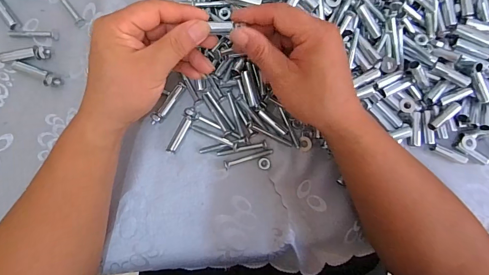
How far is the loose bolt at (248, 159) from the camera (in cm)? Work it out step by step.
Endpoints: (224, 165), (273, 151)
Real size ≈ 5.6 cm
Apparent size = √((273 − 224)² + (165 − 151)²) = 51 px
Focal length ≈ 320 px
Depth = focal length × real size / apparent size = 320 × 5.6 / 51 = 35.1 cm
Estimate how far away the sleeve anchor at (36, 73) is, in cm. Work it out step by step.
Endpoints: (12, 61), (60, 85)
Real size ≈ 5.9 cm
Apparent size = √((60 − 12)² + (85 − 61)²) = 54 px
Depth = focal length × real size / apparent size = 320 × 5.9 / 54 = 35.0 cm
